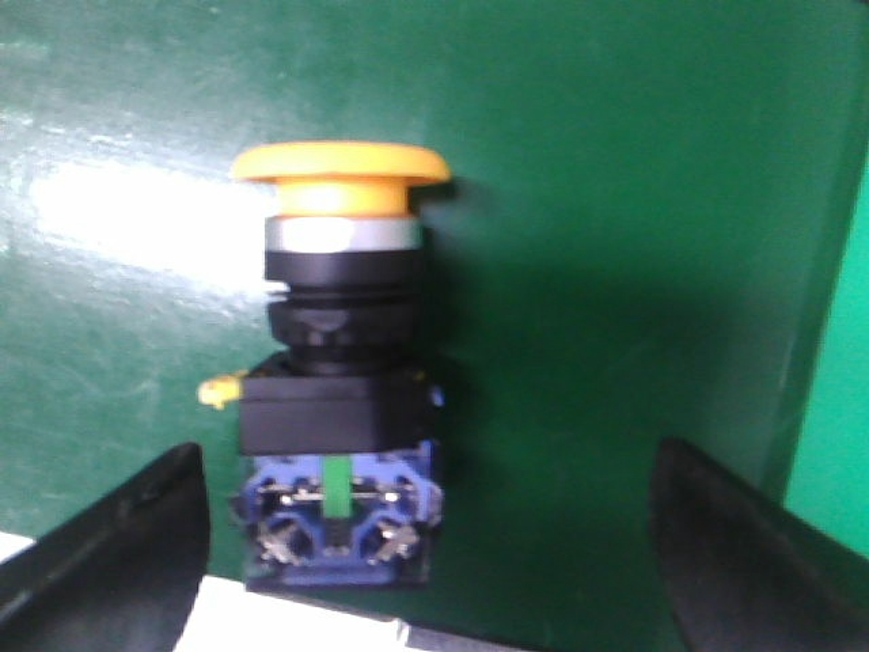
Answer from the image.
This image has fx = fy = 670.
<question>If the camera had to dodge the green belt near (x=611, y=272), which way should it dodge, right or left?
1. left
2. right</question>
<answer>1</answer>
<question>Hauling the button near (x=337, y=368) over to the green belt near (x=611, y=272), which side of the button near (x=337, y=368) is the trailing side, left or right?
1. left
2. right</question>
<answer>1</answer>
